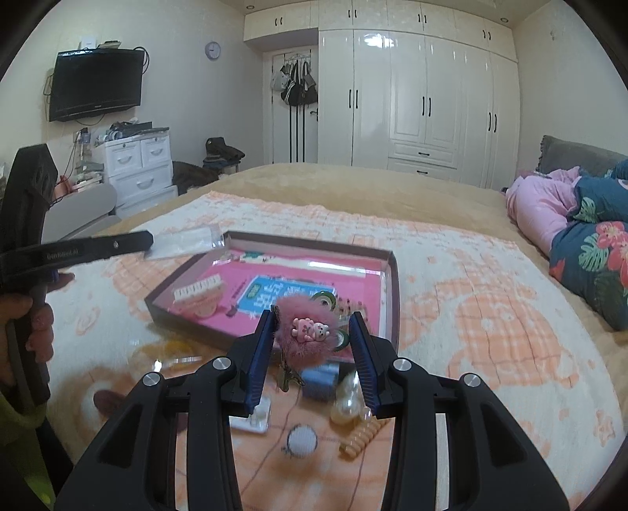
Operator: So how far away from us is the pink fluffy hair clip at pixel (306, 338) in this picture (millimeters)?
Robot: Roughly 103 mm
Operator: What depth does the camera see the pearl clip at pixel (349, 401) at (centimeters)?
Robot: Roughly 17.0 cm
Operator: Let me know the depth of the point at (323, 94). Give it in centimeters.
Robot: Roughly 223.3 cm
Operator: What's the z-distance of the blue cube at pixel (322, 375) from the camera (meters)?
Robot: Roughly 0.183 m
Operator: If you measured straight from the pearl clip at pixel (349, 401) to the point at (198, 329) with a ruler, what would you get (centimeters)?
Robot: Roughly 17.0 cm
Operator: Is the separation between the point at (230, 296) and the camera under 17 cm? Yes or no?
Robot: No
